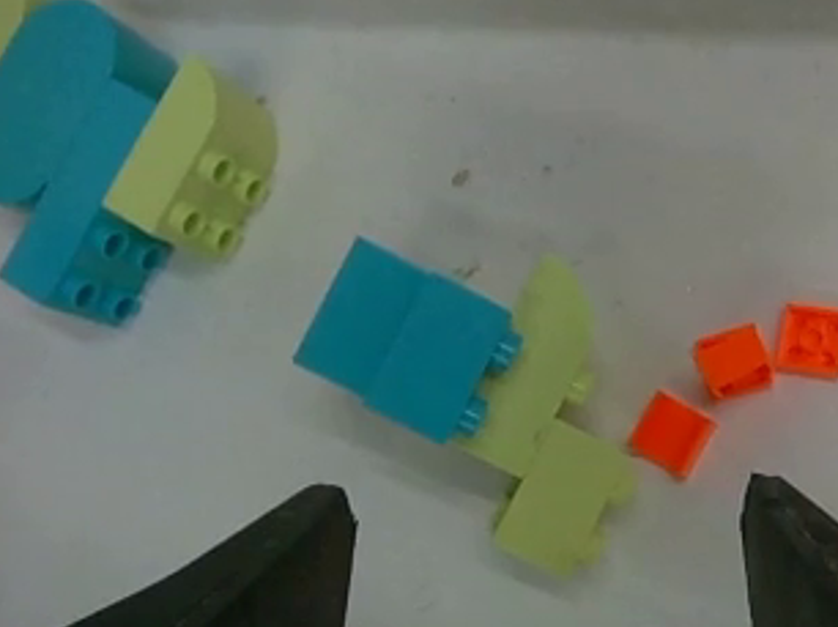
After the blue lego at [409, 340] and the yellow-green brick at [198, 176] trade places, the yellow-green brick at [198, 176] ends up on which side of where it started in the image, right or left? Right
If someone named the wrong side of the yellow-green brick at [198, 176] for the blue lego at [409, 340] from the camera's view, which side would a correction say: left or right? Right
